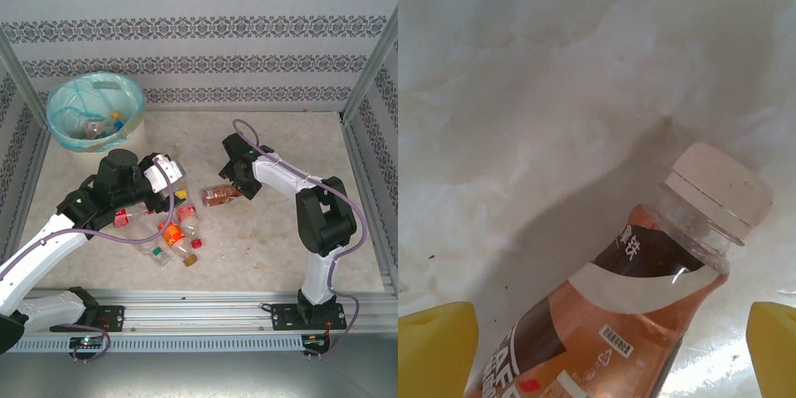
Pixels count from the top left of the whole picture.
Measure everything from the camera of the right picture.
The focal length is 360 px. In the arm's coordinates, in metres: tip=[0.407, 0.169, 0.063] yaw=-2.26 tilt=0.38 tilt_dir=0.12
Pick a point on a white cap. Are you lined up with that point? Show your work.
White cap: pixel (720, 189)
Spot straight below the gripper: (623, 298)
Error right in the picture: about 0.025 m
Error up in the picture: about 0.032 m
Picture right, in the arm's axes = (cos(yaw), sin(yaw)) = (cos(-2.26), sin(-2.26)) = (-0.636, -0.772)
Picture up, in the arm's axes = (-sin(yaw), cos(yaw)) = (0.772, -0.636)
Move = error right * picture right + error up * picture up = 0.025 * (-0.636, -0.772) + 0.032 * (0.772, -0.636) = (0.009, -0.040) m
Goal = tip + move = (0.407, 0.169) + (0.009, -0.040) = (0.416, 0.129) m
Distance to move = sqrt(0.009^2 + (-0.040)^2) = 0.041 m
Lined up (within 0.02 m)? 0.041 >= 0.02, so no
